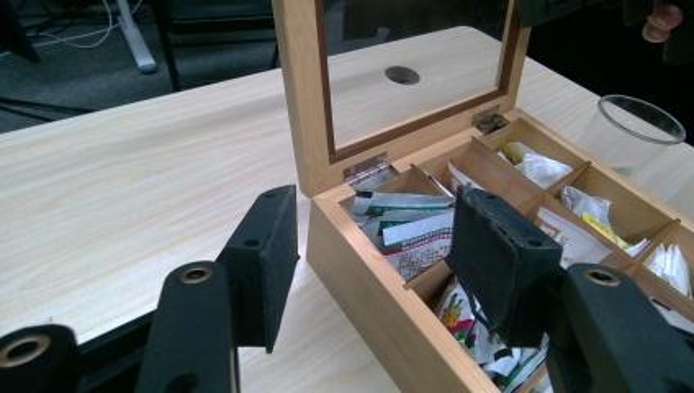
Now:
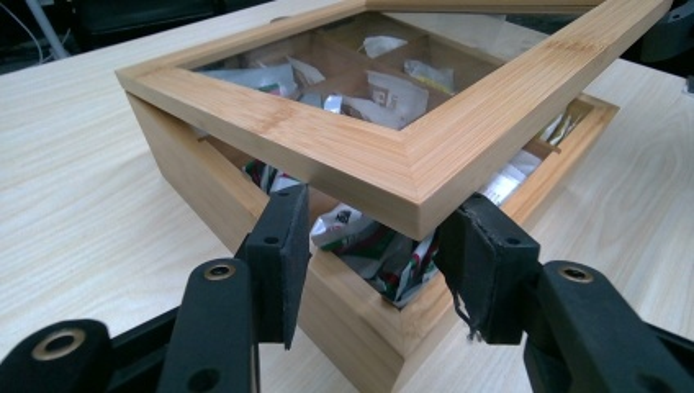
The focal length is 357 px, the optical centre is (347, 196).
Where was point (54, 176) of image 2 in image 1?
[203, 242]
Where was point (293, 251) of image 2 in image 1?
on the gripper
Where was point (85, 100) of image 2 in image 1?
[219, 148]
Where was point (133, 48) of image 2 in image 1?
[255, 85]
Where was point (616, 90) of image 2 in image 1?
out of view
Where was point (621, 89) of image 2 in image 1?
out of view
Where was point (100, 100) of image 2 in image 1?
[233, 150]
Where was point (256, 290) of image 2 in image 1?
on the gripper
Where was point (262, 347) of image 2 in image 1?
out of view
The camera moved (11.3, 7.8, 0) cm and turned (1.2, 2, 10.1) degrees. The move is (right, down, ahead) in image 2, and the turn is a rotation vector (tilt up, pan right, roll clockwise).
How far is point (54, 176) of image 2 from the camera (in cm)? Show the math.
In image 1: (203, 242)
Lens distortion: small
With the camera's turn undone = (203, 242) rotated by (-1.2, -2, -10.1) degrees = (199, 276)
Disparity in x = 199 - 54 = 145 px
Pixels from centre = 199 - 347 = -148 px
Depth = (focal length · move right - pixels from centre · move ahead) / disparity = (357 · 11.3 - (-148) · 0) / 145 = (4034.1 - 0) / 145 = 4034.1 / 145 = 27.8 cm
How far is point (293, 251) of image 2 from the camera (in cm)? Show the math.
In image 1: it moves with the camera, so can't triangulate
Depth by eye ≈ 7.9 cm
